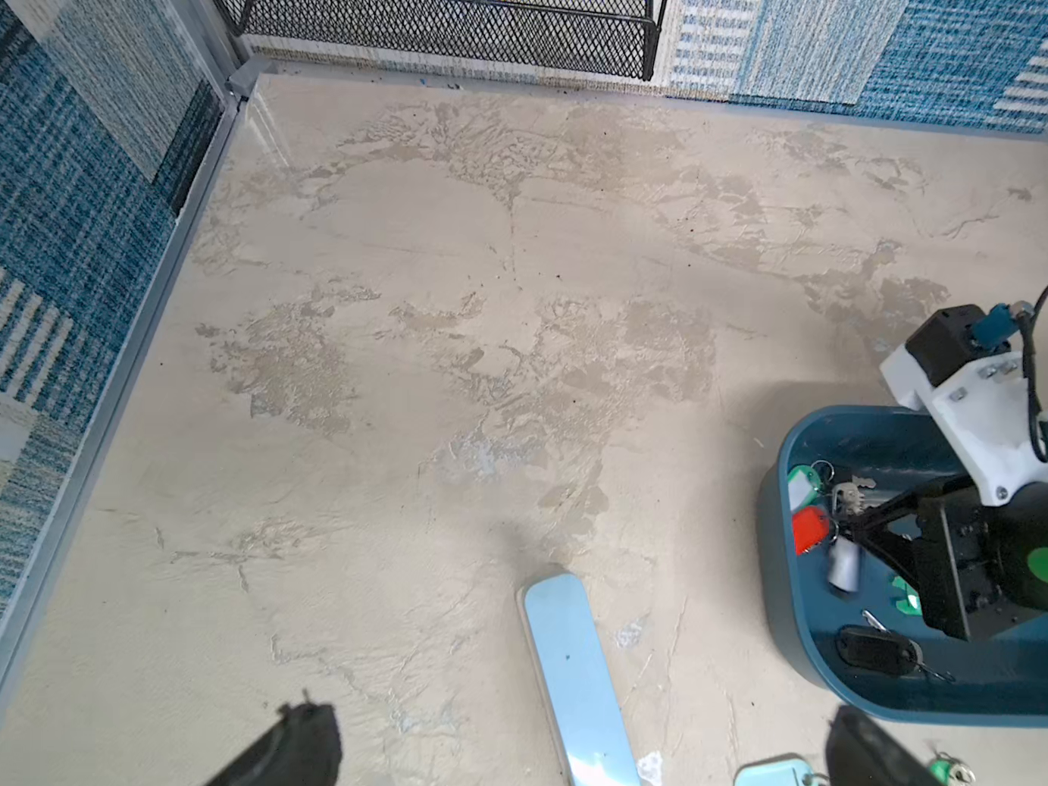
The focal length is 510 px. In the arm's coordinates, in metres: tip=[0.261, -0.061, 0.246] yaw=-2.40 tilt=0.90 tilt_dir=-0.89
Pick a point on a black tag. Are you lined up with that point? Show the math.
Black tag: pixel (876, 649)
Where the gripper would land if lowered straight down: (556, 703)
Error right in the picture ≈ 0.204 m
Error up in the picture ≈ 0.027 m
Picture right, in the arm's axes = (cos(yaw), sin(yaw)) = (cos(-2.40), sin(-2.40)) = (-0.737, -0.675)
Picture up, in the arm's axes = (-sin(yaw), cos(yaw)) = (0.675, -0.737)
Move = error right · picture right + error up · picture up = 0.204 · (-0.737, -0.675) + 0.027 · (0.675, -0.737) = (-0.132, -0.158) m
Goal = tip + move = (0.261, -0.061) + (-0.132, -0.158) = (0.129, -0.219) m
Length of the move = √((-0.132)² + (-0.158)²) = 0.206 m
Lined up (within 0.02 m)? 0.206 ≥ 0.02, so no
